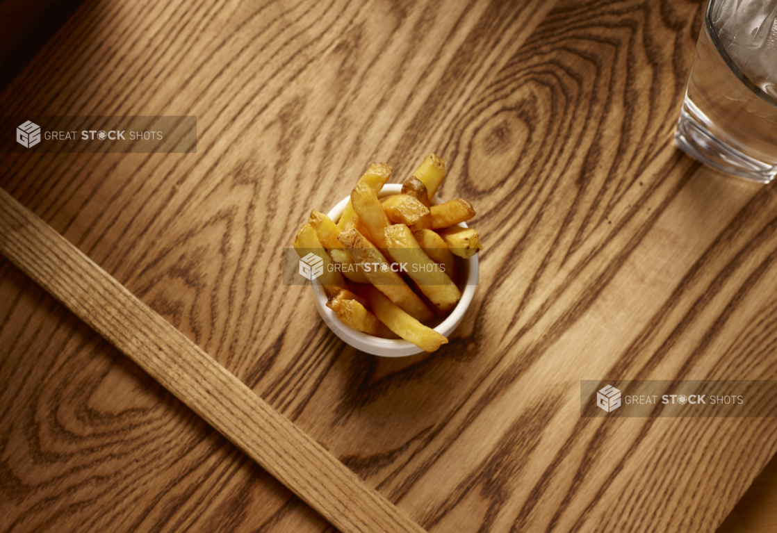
**How far into the scene is the pile of french fries, counting from the camera? I need it in centimeters.**
37.5 cm

**Which is at less depth: the white ceramic bowl or pixel [705, 276]?**
The white ceramic bowl

**Is the french fry at [383, 275] further back in the scene than pixel [275, 0]? Answer yes or no.**
No

**What depth would a depth sensor at the camera report for pixel [498, 108]? I need it in centimeters.**
50.6 cm

**Let me check the distance from the white ceramic bowl at [395, 343] to the pile of french fries at [390, 249]. I need it in centimeters.**
6.6 cm

**What distance is pixel [580, 314] from the camera at? I need it in centimeters.**
48.0 cm

